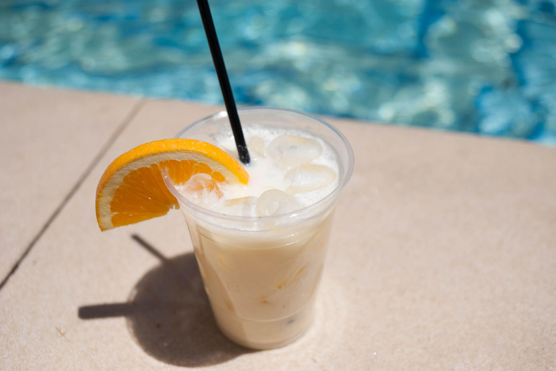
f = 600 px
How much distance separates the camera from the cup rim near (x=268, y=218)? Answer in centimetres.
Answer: about 27.6cm
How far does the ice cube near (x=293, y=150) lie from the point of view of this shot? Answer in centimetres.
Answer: about 32.7cm
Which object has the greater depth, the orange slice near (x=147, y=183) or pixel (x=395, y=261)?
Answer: pixel (x=395, y=261)
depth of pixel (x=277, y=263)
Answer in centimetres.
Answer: about 30.5cm
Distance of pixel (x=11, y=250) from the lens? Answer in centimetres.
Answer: about 41.0cm
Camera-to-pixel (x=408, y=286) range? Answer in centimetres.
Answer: about 39.4cm
